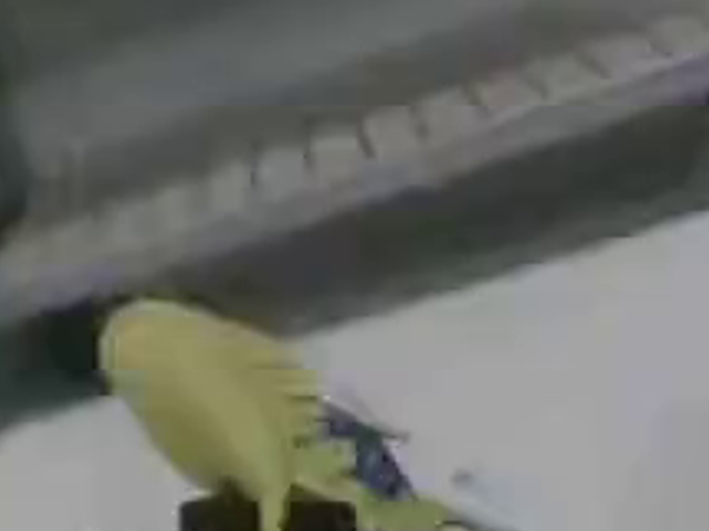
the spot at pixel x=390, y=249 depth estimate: 141.5 cm
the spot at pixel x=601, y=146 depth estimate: 139.4 cm
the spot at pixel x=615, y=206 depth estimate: 142.2 cm
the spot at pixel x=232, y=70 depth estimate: 134.7 cm
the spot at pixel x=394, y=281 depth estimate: 143.1 cm
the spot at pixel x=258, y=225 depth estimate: 103.5 cm
